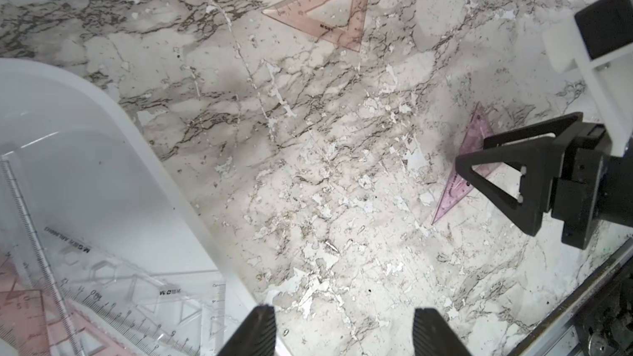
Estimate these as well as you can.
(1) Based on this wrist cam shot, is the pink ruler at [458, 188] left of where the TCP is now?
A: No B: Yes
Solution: A: No
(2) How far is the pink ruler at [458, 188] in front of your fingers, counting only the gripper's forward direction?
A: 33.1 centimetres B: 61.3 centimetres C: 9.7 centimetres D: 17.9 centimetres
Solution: D: 17.9 centimetres
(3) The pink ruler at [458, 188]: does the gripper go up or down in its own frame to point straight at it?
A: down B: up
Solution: A: down
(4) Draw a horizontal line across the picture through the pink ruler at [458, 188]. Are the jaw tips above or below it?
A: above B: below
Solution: B: below
